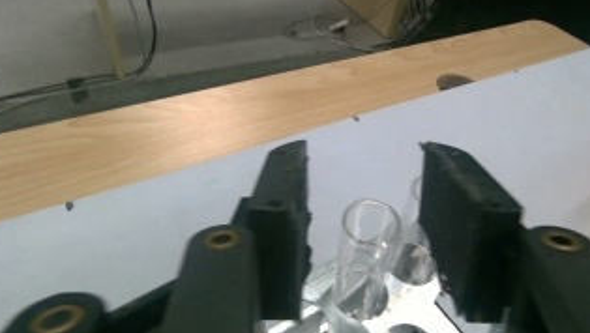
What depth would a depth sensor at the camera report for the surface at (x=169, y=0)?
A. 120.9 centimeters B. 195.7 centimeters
B
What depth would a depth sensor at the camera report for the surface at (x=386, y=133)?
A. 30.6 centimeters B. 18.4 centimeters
A
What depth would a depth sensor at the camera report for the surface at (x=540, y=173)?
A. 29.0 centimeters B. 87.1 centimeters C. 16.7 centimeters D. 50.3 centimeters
A
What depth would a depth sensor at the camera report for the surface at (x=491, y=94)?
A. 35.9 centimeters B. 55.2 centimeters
A
